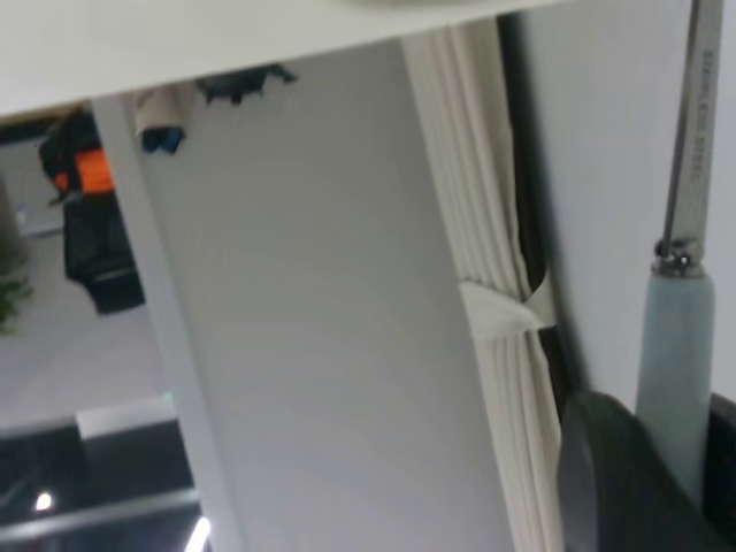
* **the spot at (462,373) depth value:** 1.52 meters
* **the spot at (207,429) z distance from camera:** 1.59 meters
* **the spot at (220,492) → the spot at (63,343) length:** 3.14 meters
